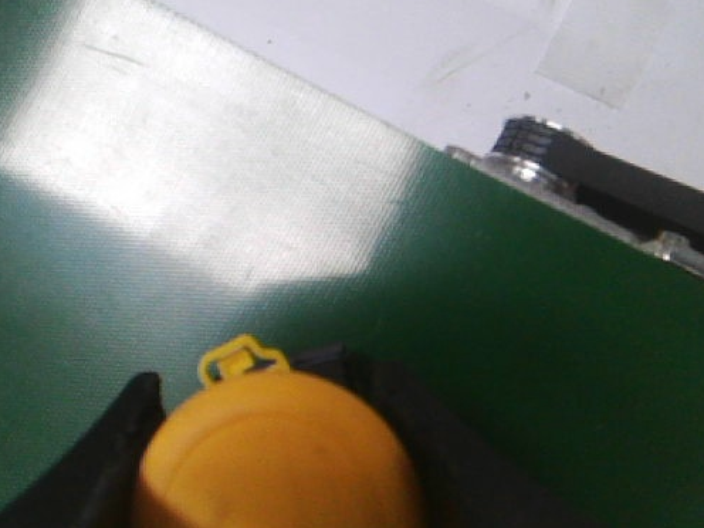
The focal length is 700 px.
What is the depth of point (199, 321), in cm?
16.4
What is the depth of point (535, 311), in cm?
15.7
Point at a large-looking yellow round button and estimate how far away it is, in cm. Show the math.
Pixel: (277, 484)
Opposite edges: (138, 481), (416, 481)
Size in pixels = 416 − 138 = 278 px
Actual size ≈ 3.4 cm
Depth = focal length × actual size / size in pixels = 700 × 3.4 / 278 = 8.6 cm
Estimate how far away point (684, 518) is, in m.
0.150
